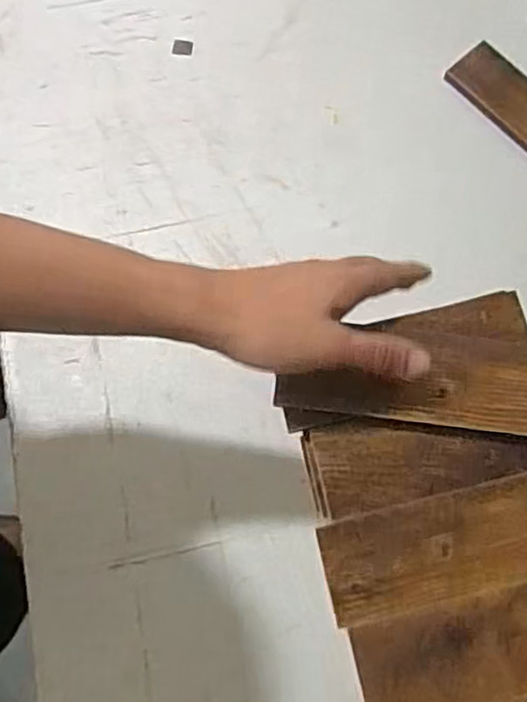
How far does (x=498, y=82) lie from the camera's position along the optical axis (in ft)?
2.365

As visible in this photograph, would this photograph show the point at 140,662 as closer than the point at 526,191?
Yes

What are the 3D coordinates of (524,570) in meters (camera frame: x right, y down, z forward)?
(0.161, 0.132, 0.434)

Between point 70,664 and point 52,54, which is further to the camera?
point 52,54

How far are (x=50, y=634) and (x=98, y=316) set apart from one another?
369 mm

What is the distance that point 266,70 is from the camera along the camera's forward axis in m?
0.752

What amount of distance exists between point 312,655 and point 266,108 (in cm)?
53.9

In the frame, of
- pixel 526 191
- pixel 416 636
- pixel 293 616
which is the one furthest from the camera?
pixel 526 191

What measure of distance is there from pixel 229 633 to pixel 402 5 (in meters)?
0.677

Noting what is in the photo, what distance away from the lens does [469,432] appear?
1.493 feet

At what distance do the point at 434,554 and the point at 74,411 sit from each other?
1.237 feet

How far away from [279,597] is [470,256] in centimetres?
37.0

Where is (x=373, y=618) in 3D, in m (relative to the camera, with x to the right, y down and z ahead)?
(0.068, 0.160, 0.437)

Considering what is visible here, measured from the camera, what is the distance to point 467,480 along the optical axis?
0.449m

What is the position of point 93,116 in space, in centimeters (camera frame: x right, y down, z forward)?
(-18.3, -25.8, 73.8)

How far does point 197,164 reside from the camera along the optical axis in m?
0.726

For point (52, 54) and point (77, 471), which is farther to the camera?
point (52, 54)

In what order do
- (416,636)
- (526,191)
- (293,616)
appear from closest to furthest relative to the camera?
(416,636) < (293,616) < (526,191)

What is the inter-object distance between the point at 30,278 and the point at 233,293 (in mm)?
110

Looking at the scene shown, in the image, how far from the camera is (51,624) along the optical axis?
639mm

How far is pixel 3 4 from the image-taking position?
0.782m

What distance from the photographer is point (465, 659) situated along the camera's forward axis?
429 mm

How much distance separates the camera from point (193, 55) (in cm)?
75.9
